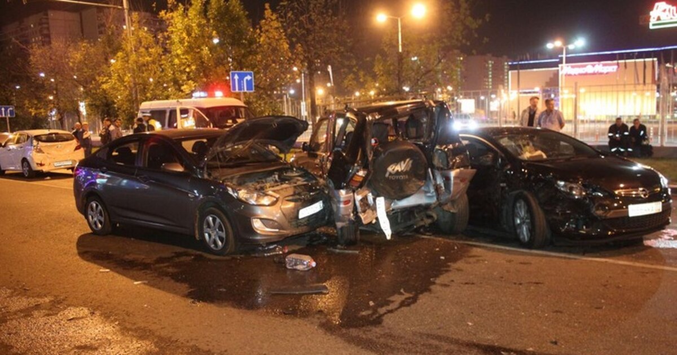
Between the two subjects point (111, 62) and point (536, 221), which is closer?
point (536, 221)

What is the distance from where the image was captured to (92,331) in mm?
4914

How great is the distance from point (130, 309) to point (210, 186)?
2.03 meters

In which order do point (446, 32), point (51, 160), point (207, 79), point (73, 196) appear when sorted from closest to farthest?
point (73, 196), point (51, 160), point (207, 79), point (446, 32)

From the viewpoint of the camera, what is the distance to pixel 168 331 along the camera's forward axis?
484cm

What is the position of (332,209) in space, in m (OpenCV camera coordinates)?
(-0.07, 0.39, 7.02)

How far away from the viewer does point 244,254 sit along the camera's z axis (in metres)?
7.24

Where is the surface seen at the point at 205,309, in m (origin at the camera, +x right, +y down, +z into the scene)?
(-1.23, 1.22, 5.35)

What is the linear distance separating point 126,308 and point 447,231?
4.32 m

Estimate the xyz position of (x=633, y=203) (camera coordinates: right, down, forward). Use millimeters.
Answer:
(3296, 293, 6480)

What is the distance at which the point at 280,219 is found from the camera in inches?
271

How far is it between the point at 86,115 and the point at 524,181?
104ft

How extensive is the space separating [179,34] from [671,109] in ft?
53.2

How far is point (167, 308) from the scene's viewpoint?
213 inches

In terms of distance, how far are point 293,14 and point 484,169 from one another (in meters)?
19.2

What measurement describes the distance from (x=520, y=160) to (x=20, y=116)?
1731 inches

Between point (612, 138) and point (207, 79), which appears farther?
point (207, 79)

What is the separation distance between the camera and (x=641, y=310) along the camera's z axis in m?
4.90

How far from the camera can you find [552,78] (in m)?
42.4

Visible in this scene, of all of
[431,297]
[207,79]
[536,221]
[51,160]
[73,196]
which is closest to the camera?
[431,297]

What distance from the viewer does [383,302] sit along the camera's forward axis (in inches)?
210

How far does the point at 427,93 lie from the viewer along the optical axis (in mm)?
8508

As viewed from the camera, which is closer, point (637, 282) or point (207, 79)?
point (637, 282)
